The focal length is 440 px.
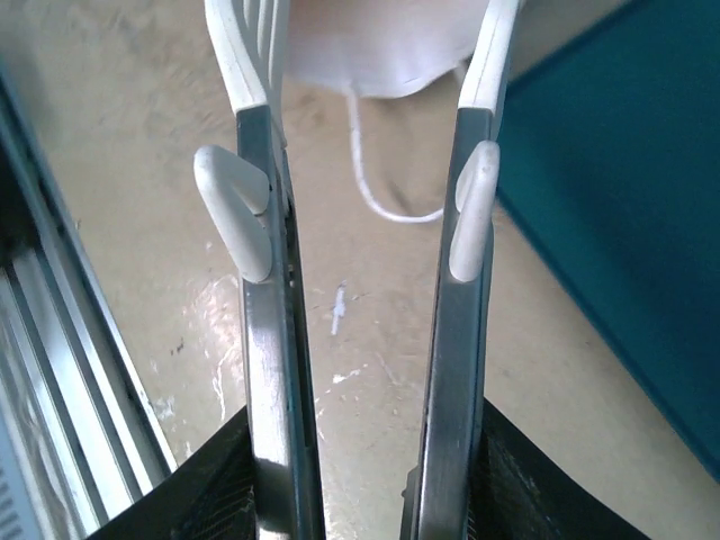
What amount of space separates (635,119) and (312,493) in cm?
30.6

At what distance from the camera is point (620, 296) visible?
26.3cm

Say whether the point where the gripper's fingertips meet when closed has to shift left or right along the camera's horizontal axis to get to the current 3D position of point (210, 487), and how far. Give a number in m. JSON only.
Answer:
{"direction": "left", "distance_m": 0.022}

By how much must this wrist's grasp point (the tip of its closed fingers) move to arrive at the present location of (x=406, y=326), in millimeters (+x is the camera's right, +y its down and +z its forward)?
(29, 6, 192)

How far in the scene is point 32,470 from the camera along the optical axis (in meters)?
0.318

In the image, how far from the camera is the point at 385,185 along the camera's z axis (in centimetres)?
30.9

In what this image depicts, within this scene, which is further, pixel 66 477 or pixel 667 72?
pixel 66 477

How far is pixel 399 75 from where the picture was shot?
30.0 cm

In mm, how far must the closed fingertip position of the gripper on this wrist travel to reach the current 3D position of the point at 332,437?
202

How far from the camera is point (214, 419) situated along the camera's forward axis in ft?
0.982

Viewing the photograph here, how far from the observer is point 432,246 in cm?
29.4

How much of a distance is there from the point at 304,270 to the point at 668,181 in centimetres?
23.8

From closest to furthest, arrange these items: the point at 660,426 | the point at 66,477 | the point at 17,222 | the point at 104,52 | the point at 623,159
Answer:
the point at 660,426 < the point at 623,159 < the point at 66,477 < the point at 17,222 < the point at 104,52

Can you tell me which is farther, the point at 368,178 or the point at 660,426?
the point at 368,178

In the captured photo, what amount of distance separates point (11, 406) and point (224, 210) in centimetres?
37.5

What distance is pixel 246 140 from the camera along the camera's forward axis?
84 millimetres

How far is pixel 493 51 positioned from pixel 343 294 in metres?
0.223

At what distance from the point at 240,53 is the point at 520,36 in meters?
0.288

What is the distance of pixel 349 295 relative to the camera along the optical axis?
0.979 ft

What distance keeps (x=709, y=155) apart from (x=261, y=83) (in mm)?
296

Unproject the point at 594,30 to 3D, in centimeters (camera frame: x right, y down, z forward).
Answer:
(15.9, -16.1, 29.6)

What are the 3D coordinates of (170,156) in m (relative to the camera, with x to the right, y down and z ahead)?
(-0.150, -0.087, 0.347)

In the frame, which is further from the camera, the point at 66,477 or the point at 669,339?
the point at 66,477

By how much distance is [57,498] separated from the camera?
1.018 feet

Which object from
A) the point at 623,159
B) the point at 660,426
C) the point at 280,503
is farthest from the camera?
the point at 623,159

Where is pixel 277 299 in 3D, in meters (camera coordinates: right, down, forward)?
(-0.014, 0.006, 0.077)

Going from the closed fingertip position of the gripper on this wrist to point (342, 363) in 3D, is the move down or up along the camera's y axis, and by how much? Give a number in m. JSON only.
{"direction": "down", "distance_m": 0.031}
